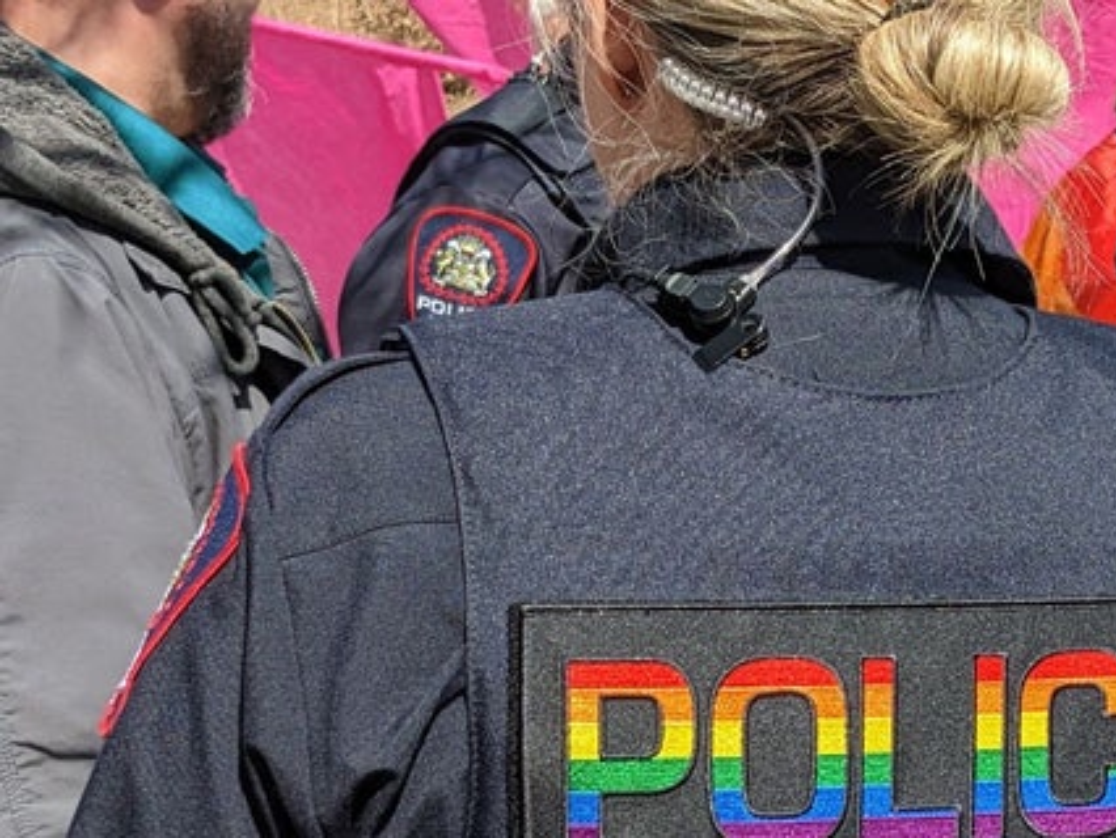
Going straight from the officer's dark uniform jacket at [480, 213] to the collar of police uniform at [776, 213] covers 2.7 ft.
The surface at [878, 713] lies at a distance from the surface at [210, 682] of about 1.0 ft.
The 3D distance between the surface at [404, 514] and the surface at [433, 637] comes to 0.2 ft.
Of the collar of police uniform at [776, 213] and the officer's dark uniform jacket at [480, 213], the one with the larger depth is the officer's dark uniform jacket.
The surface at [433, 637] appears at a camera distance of 4.6 ft.
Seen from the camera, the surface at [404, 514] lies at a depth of 4.7 ft.
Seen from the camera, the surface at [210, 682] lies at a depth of 4.6 ft.
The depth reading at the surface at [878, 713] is 4.7 ft.
